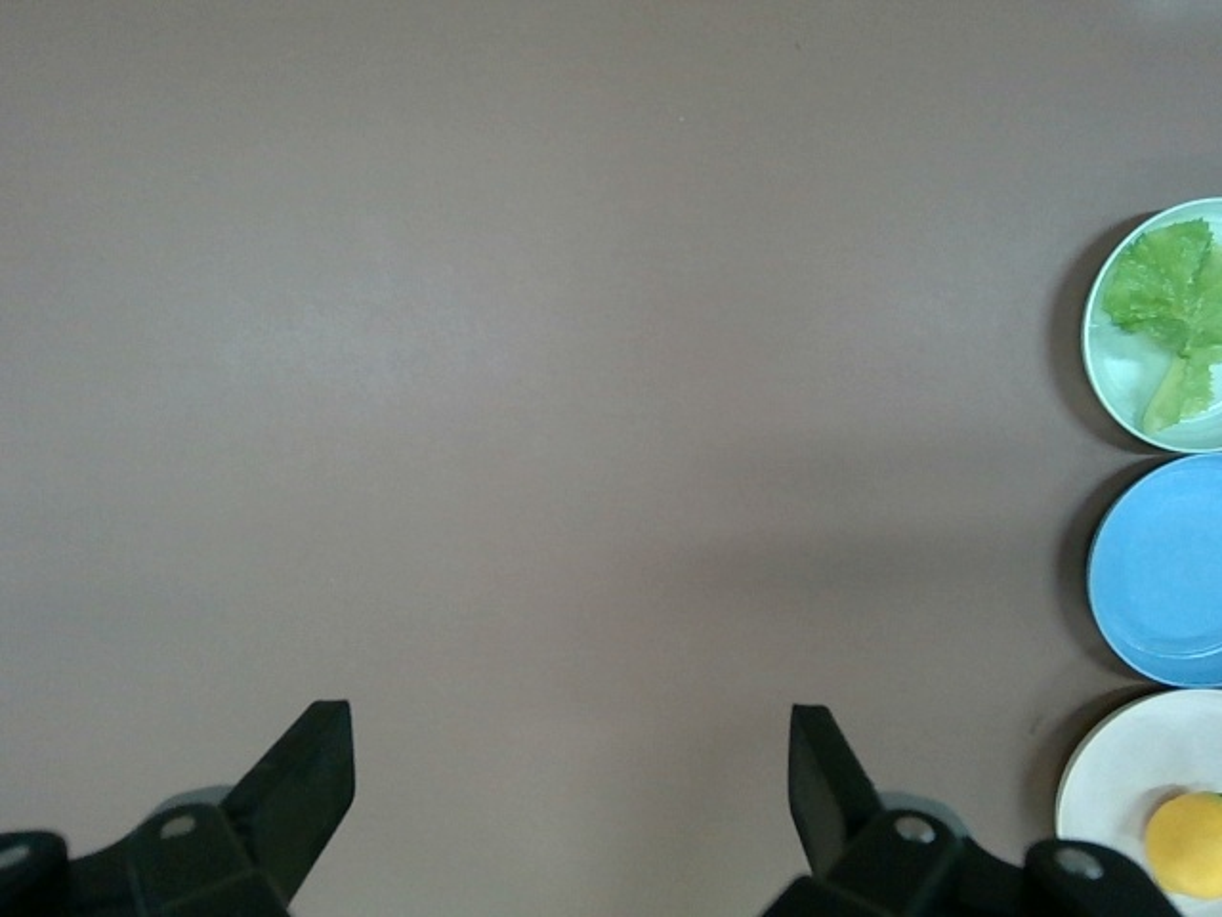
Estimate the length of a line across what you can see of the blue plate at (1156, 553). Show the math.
Physical span: about 17.6 cm
Edges: (1155, 472), (1155, 679)
Apparent span = 679 - 472 = 207 px
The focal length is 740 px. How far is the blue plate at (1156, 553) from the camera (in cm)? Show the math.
Distance = focal length * physical span / apparent span = 740 * 17.6 / 207 = 62.9 cm
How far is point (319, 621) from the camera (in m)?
0.629
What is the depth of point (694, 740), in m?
0.643
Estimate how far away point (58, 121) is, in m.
0.581
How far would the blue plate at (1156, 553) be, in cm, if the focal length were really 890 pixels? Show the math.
Distance = focal length * physical span / apparent span = 890 * 17.6 / 207 = 75.7 cm
